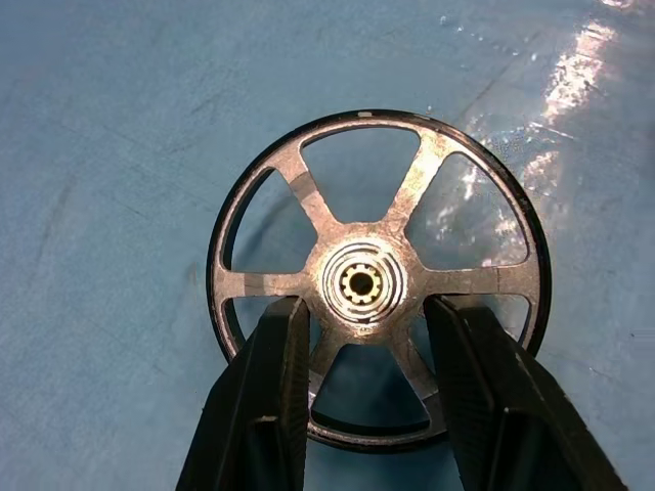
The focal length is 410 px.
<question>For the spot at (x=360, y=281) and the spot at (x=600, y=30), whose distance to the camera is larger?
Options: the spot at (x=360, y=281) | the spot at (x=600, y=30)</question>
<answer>the spot at (x=600, y=30)</answer>
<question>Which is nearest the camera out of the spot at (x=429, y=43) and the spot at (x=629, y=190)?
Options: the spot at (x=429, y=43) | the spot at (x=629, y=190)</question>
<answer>the spot at (x=629, y=190)</answer>
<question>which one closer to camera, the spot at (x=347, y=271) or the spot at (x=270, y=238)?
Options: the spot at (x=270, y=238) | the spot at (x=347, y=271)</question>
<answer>the spot at (x=347, y=271)</answer>
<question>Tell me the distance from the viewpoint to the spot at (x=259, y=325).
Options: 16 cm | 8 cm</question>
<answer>8 cm</answer>
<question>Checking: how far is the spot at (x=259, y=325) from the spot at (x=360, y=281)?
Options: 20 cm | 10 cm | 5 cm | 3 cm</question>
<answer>3 cm</answer>
